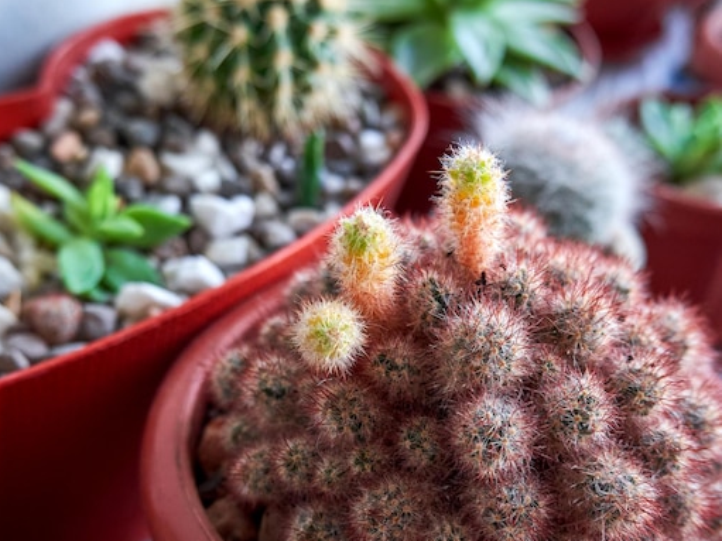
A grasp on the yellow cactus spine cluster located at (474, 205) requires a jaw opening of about 0.4in.
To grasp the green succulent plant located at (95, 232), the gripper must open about 1.4in.
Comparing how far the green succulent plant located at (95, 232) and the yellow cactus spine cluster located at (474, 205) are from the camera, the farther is the green succulent plant.
